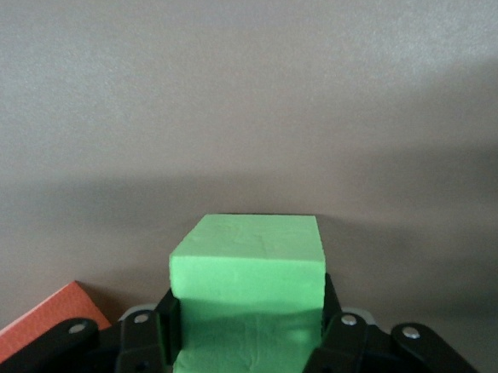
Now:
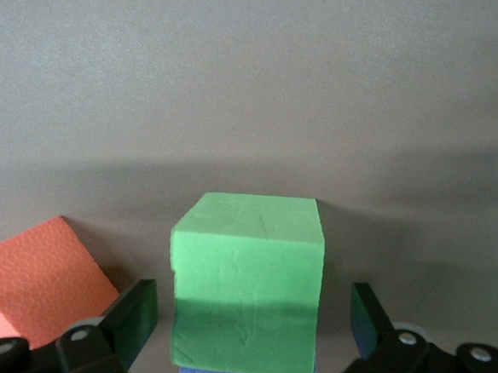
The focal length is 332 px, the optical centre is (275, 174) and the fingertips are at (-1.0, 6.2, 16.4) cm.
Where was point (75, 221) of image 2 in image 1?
[89, 286]
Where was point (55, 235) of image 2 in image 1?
[71, 302]
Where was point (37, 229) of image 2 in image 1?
[54, 299]
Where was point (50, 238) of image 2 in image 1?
[67, 306]
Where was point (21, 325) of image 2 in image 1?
out of view
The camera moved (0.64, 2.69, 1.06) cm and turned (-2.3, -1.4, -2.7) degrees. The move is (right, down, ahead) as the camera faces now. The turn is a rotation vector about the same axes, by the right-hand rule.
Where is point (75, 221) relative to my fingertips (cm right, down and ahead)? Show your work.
Same point in image 1: (89, 286)
Lens distortion: small
Without the rotation = (89, 286) rotated by (2.3, 1.4, 2.7) degrees = (97, 262)
Parallax in y = 262 - 221 = 41 px
Pixels from centre = 262 - 174 = 88 px
Depth = (focal length * move down - pixels from centre * move ahead) / parallax = (332 * 2.69 - 88 * 1.06) / 41 = (893.08 - 93.28) / 41 = 799.8 / 41 = 19.5 cm
Right of the camera ~ -11.9 cm
Down from the camera ~ 2.8 cm
From the fingertips = (right, down, depth) - fingertips = (-11.9, 2.8, 19.5) - (-1.0, 6.2, 16.4) = (-10.9, -3.4, 3.1) cm
If I closed now, would that point be between the fingertips? no
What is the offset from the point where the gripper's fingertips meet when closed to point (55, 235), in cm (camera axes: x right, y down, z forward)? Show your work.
Same point in image 1: (71, 302)
Lens distortion: small
Without the rotation = (71, 302) rotated by (2.3, 1.4, 2.7) degrees = (79, 276)
Parallax in y = 276 - 235 = 41 px
Pixels from centre = 276 - 174 = 102 px
Depth = (focal length * move down - pixels from centre * move ahead) / parallax = (332 * 2.69 - 102 * 1.06) / 41 = (893.08 - 108.12) / 41 = 784.96 / 41 = 19.1 cm
Right of the camera ~ -12.8 cm
Down from the camera ~ 3.6 cm
From the fingertips = (right, down, depth) - fingertips = (-12.8, 3.6, 19.1) - (-1.0, 6.2, 16.4) = (-11.8, -2.6, 2.7) cm
If I closed now, would that point be between the fingertips? no
